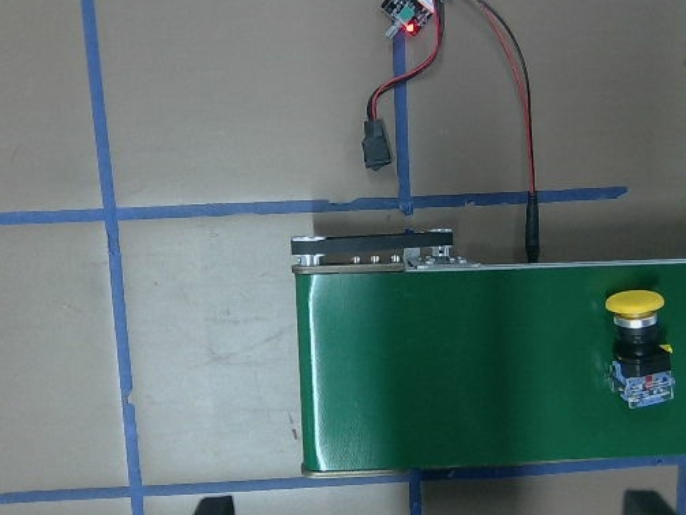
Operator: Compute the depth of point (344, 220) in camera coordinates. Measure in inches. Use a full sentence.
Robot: Along the camera's viewing axis, point (344, 220) is 20.5 inches out.
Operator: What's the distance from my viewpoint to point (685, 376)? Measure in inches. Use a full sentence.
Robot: From where the picture was taken, point (685, 376) is about 18.1 inches away.
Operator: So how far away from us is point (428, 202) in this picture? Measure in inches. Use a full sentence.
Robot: Point (428, 202) lies at roughly 20.4 inches from the camera.
